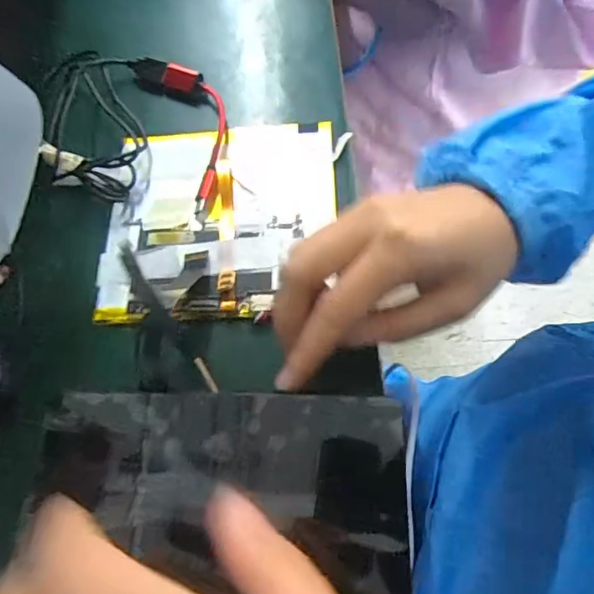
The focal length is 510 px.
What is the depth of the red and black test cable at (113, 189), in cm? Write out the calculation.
Edges: (46, 137), (229, 137)
Actual size ≈ 11.4 cm
Apparent size = 229 - 46 = 183 px
Distance from the camera = focal length * actual size / apparent size = 510 * 11.4 / 183 = 31.8 cm
